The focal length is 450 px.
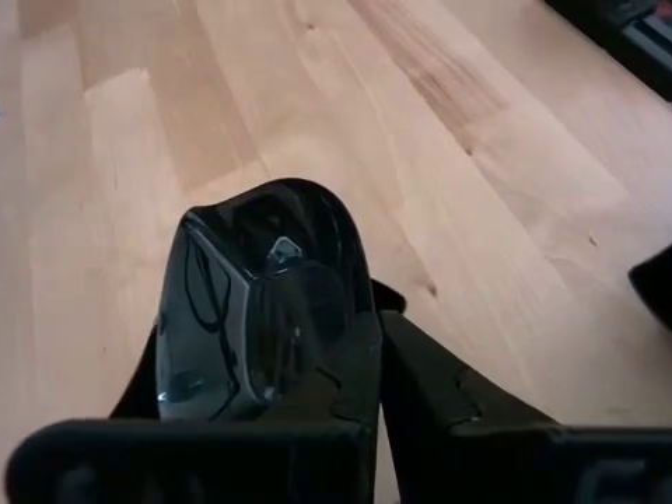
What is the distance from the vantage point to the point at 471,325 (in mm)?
182

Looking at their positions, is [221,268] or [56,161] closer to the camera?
[221,268]

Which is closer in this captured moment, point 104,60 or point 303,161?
point 303,161

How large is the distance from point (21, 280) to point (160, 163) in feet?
0.326

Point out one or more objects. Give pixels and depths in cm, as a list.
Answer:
- dish (265, 308): 13.2 cm

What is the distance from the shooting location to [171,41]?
1.083 ft

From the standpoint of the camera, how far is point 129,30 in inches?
13.78

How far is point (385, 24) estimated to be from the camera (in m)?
0.286

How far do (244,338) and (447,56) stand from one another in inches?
8.21

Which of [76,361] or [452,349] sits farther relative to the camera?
[76,361]

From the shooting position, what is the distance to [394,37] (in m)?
0.278

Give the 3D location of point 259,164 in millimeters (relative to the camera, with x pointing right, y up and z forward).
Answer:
(-42, 48, 251)

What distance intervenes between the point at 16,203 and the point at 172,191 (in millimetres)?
110

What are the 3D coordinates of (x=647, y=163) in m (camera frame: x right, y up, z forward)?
(0.139, 0.040, 0.200)

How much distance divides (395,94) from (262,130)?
0.258ft

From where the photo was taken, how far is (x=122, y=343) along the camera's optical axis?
0.700 feet

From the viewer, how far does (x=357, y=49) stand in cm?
28.0

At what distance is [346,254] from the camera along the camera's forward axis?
0.136 m
